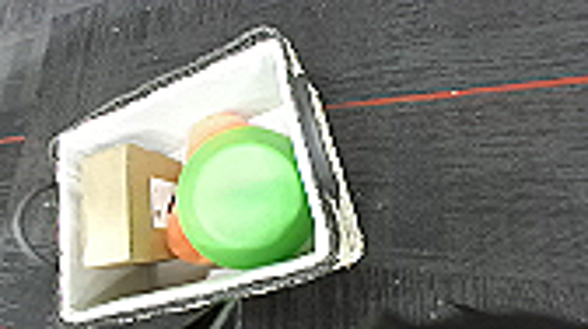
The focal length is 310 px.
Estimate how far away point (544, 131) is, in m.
0.388
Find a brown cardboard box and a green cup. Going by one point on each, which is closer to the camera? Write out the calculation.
Brown cardboard box: pixel (124, 239), depth ≈ 40.2 cm
Green cup: pixel (246, 218), depth ≈ 36.6 cm
Comparison: 36.6 < 40.2
Closer to the camera: green cup
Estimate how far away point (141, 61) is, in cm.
70.0
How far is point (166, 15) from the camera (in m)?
0.703
